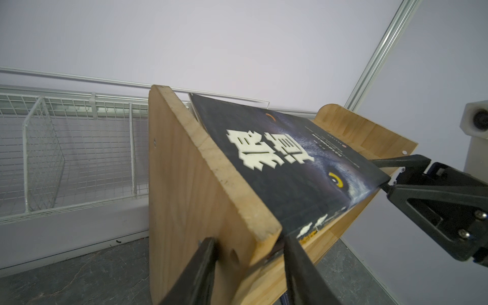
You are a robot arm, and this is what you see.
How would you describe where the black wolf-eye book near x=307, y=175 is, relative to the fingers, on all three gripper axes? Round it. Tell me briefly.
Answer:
The black wolf-eye book near x=307, y=175 is 5 cm right, 0 cm up and 6 cm forward.
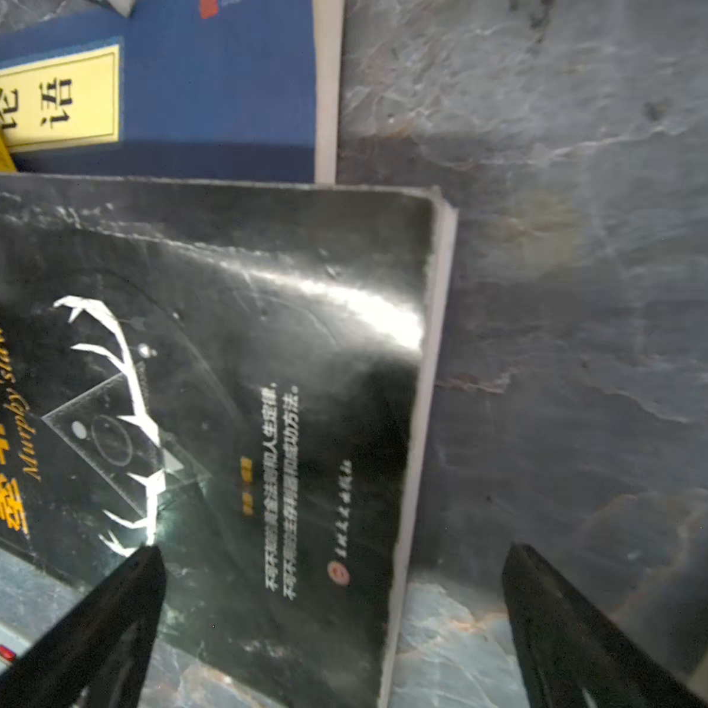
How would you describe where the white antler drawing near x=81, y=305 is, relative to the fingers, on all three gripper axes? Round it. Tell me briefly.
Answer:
The white antler drawing near x=81, y=305 is 7 cm left, 5 cm up and 4 cm forward.
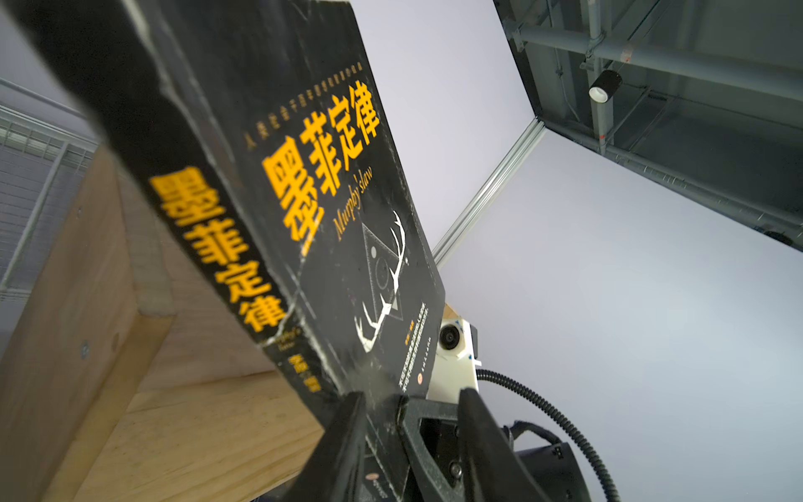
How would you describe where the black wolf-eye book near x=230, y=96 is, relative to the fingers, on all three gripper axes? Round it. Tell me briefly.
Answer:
The black wolf-eye book near x=230, y=96 is 4 cm left, 9 cm up and 2 cm forward.
